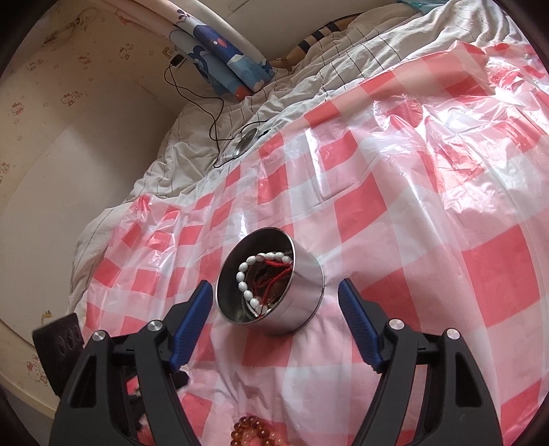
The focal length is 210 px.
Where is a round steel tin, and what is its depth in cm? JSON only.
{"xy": [294, 302], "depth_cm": 16.0}
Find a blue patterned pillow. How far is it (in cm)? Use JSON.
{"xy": [219, 65], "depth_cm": 58.2}
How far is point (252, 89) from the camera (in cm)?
65.7
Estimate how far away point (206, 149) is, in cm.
69.5
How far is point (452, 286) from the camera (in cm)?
8.7
